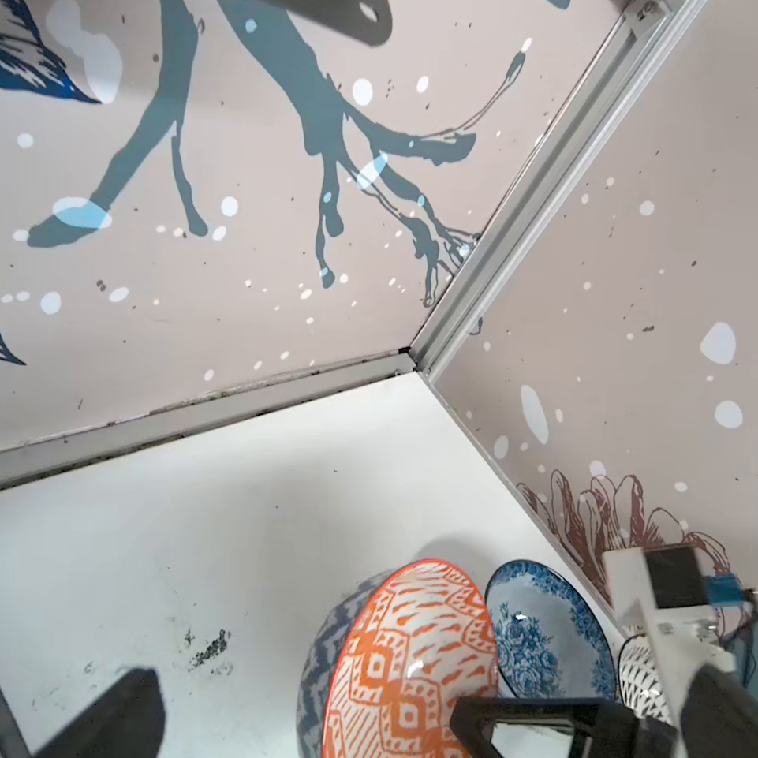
(1) To blur out the part of the blue-white floral bowl at x=550, y=642 for privacy, which half of the image should I blur, left or right?
Solution: right
(2) If you stood in front of the camera, facing it, which way, left or right, would you turn your head to look straight at the blue-white floral bowl at x=550, y=642?
Solution: left
